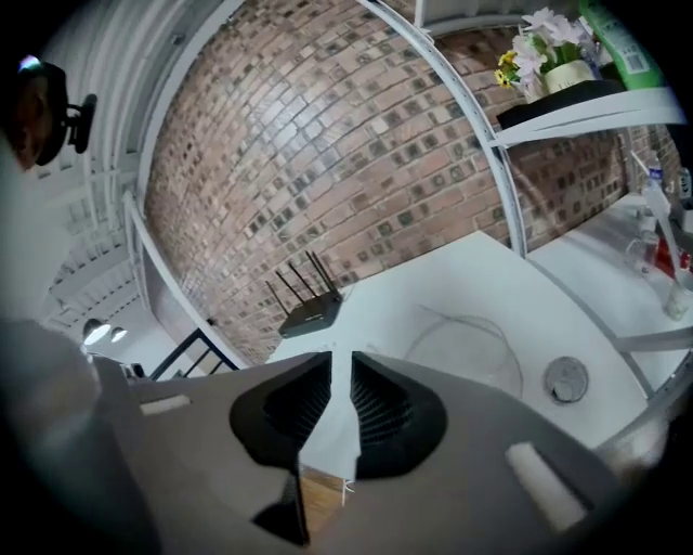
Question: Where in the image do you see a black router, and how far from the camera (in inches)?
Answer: (310, 315), 21.7 inches

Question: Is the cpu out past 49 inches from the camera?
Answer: I can't spot any cpu.

